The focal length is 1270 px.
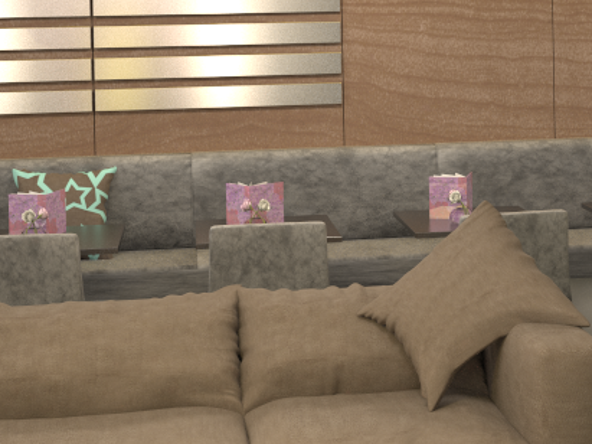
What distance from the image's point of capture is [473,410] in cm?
338

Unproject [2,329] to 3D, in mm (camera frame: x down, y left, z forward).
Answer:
(272, 766, 3507)

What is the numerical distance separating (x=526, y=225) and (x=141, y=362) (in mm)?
1424

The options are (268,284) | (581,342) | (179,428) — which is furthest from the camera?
(268,284)

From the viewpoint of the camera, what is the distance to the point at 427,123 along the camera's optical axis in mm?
5668

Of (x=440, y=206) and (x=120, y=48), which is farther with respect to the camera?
(x=120, y=48)

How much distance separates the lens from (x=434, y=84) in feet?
18.5

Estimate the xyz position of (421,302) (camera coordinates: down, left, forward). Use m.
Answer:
(0.21, -0.33, 3.44)

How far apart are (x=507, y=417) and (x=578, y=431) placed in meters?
0.28

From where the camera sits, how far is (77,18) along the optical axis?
5.47m

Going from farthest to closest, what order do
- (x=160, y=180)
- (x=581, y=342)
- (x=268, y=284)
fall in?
1. (x=160, y=180)
2. (x=268, y=284)
3. (x=581, y=342)

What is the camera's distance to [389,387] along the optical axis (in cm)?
355

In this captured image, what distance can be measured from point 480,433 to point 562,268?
4.05 feet

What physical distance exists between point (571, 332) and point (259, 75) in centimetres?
264

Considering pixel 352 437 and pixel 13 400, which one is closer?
pixel 352 437

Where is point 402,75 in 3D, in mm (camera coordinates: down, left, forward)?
(-645, -472, 5624)

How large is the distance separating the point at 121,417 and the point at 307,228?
975 mm

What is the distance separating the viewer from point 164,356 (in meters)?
3.51

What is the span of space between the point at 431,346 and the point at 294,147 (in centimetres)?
235

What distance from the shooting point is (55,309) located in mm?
3581

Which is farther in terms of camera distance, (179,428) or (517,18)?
(517,18)

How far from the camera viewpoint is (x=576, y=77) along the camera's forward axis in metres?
5.69

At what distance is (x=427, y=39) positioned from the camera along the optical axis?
561cm
